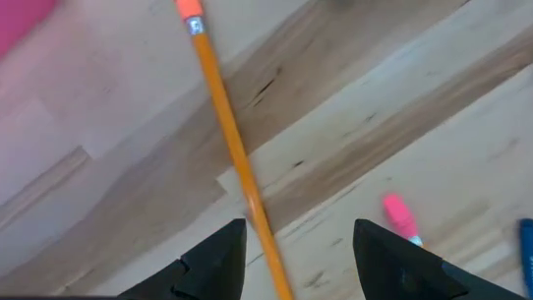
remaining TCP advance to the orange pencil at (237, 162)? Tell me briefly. Roughly 2.6 inches.
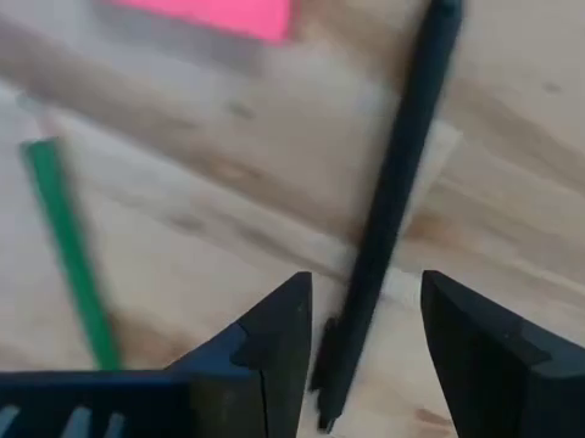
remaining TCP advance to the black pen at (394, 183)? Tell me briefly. Roughly 0.4 inches.
